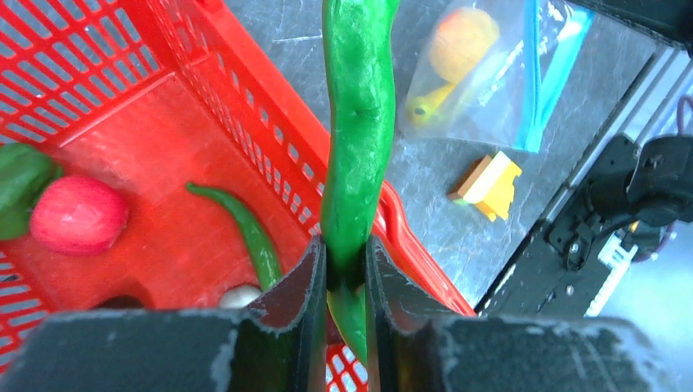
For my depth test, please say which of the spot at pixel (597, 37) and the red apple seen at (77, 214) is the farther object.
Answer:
the spot at pixel (597, 37)
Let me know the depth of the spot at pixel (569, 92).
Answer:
501 mm
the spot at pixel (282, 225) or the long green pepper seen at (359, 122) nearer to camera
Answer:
the long green pepper seen at (359, 122)
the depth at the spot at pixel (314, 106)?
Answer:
444 mm
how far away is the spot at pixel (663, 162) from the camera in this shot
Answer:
358 mm
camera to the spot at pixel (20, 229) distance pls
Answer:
345 mm
